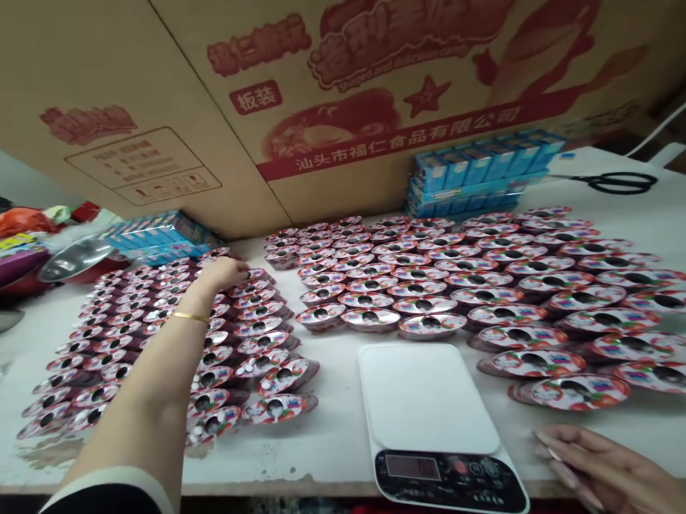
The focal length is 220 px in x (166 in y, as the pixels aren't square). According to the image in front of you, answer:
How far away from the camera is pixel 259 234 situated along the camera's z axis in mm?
660

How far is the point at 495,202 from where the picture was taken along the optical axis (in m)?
0.544

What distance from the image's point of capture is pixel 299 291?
50.9 centimetres

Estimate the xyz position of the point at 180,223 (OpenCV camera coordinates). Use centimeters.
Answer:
(-39.3, -10.8, 48.0)

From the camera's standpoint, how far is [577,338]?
361 mm

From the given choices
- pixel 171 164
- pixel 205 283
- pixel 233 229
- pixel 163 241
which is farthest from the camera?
pixel 233 229

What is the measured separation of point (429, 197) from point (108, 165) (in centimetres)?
63.2

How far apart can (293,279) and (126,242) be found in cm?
43.8

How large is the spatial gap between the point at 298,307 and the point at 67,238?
965mm

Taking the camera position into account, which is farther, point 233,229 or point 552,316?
point 233,229

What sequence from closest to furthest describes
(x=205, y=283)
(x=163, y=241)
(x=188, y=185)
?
(x=205, y=283), (x=188, y=185), (x=163, y=241)

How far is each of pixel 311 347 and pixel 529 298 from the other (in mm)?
368

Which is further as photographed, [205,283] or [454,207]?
[454,207]

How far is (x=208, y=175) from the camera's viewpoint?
0.422 meters

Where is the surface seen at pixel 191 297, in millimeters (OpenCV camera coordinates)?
(-237, 84, 313)

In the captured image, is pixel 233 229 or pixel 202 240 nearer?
pixel 202 240

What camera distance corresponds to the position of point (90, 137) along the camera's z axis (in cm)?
30.4

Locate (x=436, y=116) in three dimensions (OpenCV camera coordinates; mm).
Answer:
(149, -310, 402)

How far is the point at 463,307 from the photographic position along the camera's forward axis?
398 mm

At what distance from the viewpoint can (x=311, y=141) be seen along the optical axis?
399 mm

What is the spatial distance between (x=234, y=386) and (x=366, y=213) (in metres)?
0.578

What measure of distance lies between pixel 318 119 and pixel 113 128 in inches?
12.96

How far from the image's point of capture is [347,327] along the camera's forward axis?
1.366ft
